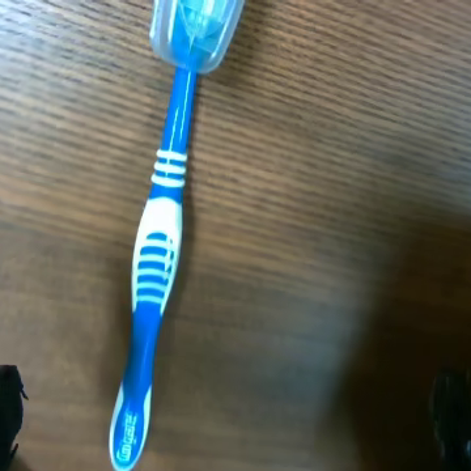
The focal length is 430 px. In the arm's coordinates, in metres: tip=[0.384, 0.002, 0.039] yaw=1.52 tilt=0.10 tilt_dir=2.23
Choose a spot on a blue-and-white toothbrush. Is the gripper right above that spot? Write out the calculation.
Blue-and-white toothbrush: pixel (194, 24)
Where the gripper would land: (214, 283)
Offset right in the picture ≈ -0.006 m
Offset up in the picture ≈ 0.075 m
Picture right, in the arm's axes = (cos(yaw), sin(yaw)) = (cos(1.52), sin(1.52)) = (0.051, 0.999)
Picture up, in the arm's axes = (-sin(yaw), cos(yaw)) = (-0.999, 0.051)
Move = offset right * picture right + offset up * picture up = -0.006 * (0.051, 0.999) + 0.075 * (-0.999, 0.051) = (-0.075, -0.002) m
Target = tip + move = (0.384, 0.002) + (-0.075, -0.002) = (0.309, 0.000) m
Length of the move = sqrt((-0.075)^2 + (-0.002)^2) = 0.075 m
Lined up (within 0.02 m)? 0.075 >= 0.02, so no
